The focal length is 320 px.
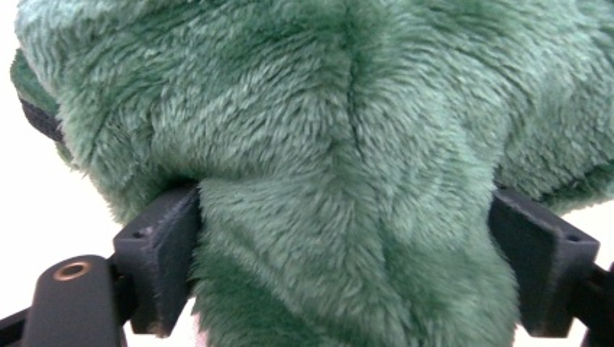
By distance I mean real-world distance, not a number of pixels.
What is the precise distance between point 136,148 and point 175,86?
0.74 inches

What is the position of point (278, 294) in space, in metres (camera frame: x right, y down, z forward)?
(-0.007, 0.030, 0.077)

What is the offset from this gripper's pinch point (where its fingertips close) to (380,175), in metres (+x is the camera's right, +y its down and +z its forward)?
(0.007, -0.007, -0.041)

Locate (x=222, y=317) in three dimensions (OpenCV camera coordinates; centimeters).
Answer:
(-2.1, 3.5, 7.6)

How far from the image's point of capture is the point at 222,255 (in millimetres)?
80

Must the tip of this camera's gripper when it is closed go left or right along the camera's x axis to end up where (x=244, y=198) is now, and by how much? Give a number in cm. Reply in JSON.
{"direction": "left", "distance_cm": 2.5}

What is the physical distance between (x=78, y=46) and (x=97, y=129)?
19 mm

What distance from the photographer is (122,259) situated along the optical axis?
67 mm

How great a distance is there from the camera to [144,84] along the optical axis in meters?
0.074

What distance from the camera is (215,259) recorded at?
0.264 feet

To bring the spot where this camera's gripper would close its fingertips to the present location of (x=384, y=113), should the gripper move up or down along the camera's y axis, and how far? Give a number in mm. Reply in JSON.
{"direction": "up", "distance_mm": 21}

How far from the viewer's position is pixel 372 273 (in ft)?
0.238

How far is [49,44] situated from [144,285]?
0.196 feet

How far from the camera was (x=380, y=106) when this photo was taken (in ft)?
0.231

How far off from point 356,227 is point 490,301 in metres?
0.037

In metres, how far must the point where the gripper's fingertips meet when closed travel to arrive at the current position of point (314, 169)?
0.042

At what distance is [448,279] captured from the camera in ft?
0.241

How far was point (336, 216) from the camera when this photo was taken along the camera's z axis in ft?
0.239

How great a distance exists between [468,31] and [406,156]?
3.2 cm

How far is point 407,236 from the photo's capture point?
7.4cm

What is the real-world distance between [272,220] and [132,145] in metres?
0.040

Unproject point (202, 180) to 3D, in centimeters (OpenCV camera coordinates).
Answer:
(-2.8, 0.2, 8.2)
